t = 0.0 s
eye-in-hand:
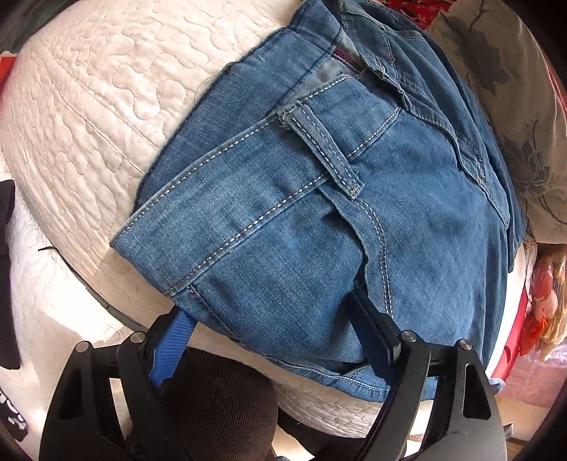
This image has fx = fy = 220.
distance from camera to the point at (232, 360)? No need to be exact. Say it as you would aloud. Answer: Sixteen centimetres.
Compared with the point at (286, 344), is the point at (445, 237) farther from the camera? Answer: Yes.
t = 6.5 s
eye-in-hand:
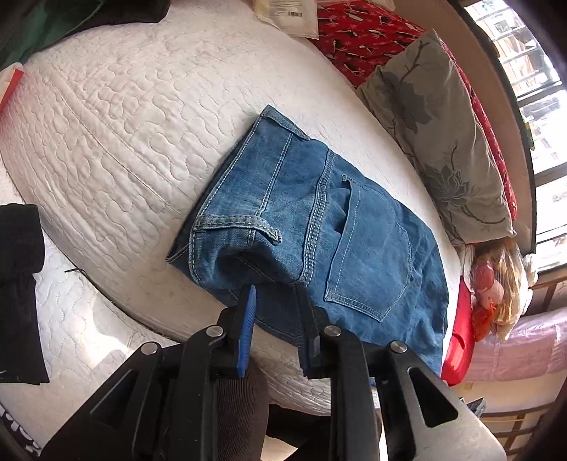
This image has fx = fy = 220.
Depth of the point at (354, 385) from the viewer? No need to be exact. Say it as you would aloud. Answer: Four centimetres.
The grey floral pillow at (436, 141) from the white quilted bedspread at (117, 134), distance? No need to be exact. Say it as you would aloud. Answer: Sixty-one centimetres.
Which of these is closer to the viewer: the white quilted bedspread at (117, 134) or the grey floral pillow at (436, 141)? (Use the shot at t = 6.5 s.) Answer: The white quilted bedspread.
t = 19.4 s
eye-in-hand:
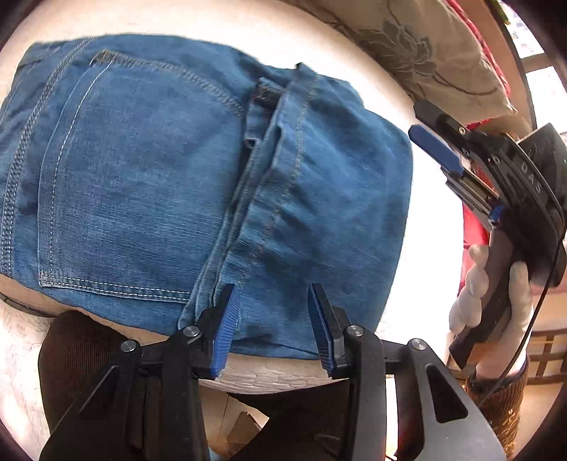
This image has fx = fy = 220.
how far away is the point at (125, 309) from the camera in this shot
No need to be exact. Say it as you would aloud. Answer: Nine centimetres.
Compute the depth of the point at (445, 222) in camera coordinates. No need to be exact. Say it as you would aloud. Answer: Twenty-eight centimetres.
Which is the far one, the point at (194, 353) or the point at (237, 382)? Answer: The point at (237, 382).
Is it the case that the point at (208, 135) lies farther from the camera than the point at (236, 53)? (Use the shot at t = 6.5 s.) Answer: No.
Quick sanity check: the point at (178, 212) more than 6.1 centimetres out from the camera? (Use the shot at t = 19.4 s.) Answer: Yes.
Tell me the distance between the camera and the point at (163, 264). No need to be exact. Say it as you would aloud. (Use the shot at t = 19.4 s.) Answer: Ten centimetres.
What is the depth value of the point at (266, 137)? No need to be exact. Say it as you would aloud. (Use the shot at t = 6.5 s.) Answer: Twenty-one centimetres.
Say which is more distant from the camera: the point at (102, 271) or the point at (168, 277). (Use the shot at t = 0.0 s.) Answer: The point at (102, 271).
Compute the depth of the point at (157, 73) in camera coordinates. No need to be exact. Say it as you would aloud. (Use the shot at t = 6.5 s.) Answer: Seventeen centimetres.
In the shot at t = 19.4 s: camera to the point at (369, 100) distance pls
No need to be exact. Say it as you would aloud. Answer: Twenty-one centimetres.
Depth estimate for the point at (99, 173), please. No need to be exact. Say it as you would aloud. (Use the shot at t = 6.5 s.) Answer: Fifteen centimetres.
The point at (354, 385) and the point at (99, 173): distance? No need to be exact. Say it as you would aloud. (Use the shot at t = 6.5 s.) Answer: Twenty-three centimetres.
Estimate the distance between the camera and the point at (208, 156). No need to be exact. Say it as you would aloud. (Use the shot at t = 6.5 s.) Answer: Nineteen centimetres.
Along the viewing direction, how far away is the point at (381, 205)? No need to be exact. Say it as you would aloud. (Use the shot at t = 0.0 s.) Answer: Ten centimetres.
